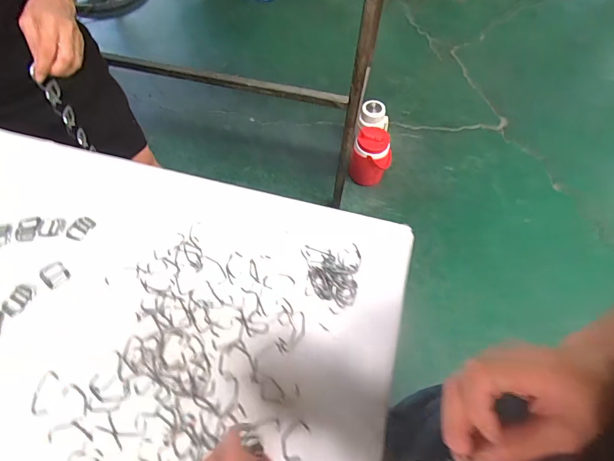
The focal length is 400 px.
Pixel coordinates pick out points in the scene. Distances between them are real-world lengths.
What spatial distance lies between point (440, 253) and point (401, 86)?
0.832 meters

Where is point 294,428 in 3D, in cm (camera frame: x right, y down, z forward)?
(-1.2, 18.8, 38.0)

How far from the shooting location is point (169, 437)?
1.229 ft

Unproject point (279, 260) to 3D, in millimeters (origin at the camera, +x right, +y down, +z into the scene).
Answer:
(-33, 35, 469)

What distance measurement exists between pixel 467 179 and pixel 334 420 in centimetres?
133.2

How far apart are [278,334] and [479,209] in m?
1.248

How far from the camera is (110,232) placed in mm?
483

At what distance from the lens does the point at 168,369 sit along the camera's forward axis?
40.4cm

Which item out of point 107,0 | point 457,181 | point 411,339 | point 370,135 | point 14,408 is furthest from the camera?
point 107,0

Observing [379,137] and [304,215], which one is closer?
[304,215]

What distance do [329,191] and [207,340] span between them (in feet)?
3.603

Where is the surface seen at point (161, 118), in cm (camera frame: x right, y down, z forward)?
(-55.5, -42.5, 152.3)

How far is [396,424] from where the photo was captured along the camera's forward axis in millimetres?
771

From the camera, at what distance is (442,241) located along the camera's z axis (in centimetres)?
140.1

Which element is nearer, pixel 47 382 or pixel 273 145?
pixel 47 382

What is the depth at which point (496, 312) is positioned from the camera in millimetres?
1251

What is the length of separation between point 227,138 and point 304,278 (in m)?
1.255

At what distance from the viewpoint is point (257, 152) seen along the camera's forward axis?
1602 mm

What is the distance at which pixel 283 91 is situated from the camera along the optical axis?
1.275 meters

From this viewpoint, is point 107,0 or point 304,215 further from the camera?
point 107,0

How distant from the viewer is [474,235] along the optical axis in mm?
1418

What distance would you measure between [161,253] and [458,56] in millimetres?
1807

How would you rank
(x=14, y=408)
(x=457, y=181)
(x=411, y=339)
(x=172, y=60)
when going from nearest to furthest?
(x=14, y=408)
(x=411, y=339)
(x=457, y=181)
(x=172, y=60)
